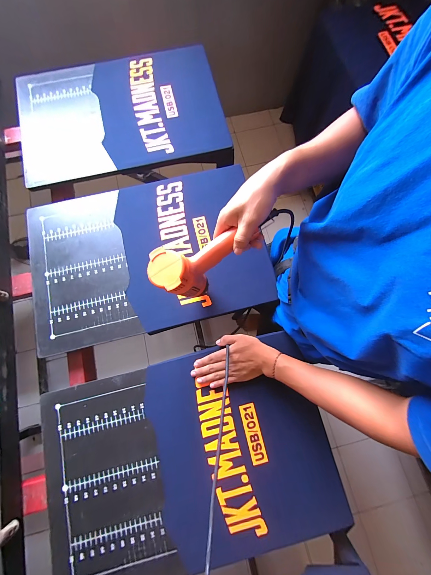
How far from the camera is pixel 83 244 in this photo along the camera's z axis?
1.974ft

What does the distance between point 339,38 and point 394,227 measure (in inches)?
41.96

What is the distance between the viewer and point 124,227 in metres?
0.609

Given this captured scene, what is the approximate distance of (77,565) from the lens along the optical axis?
449mm

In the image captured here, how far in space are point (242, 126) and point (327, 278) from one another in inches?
75.30

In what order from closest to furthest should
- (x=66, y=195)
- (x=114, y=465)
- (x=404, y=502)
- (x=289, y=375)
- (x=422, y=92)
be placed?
(x=422, y=92) < (x=289, y=375) < (x=114, y=465) < (x=66, y=195) < (x=404, y=502)

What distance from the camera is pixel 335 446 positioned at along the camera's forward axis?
1302 millimetres

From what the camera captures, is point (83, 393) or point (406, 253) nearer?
point (406, 253)

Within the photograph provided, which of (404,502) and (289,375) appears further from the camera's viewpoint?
(404,502)

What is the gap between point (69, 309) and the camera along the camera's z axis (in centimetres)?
56.1

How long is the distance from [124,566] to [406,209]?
2.463 ft

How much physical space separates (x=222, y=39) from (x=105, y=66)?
0.931m

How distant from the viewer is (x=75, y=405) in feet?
1.675

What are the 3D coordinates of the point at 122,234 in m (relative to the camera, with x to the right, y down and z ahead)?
(-0.247, -0.141, 0.604)

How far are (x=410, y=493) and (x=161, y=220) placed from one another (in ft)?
6.486

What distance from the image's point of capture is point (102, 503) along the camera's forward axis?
0.466m

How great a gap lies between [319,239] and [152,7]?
1.459 metres

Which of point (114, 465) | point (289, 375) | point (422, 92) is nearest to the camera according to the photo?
point (422, 92)

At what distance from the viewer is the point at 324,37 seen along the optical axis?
32.93 inches

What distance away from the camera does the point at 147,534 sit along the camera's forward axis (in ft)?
1.495

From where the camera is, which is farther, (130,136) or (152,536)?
(130,136)

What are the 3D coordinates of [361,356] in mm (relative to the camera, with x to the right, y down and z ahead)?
(204, 96, 317)

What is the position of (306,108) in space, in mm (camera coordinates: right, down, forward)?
(427, -839, 1068)
